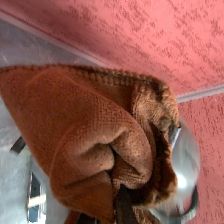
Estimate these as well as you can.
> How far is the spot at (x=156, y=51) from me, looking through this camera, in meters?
about 0.453 meters
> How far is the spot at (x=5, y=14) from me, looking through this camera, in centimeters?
about 32.0 centimeters
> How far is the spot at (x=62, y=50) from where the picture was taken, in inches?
about 15.7 inches
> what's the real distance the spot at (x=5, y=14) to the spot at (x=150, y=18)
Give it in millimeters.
about 386 millimeters
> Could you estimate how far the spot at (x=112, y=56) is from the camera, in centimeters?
about 48.7 centimeters
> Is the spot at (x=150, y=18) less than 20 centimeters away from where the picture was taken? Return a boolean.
false
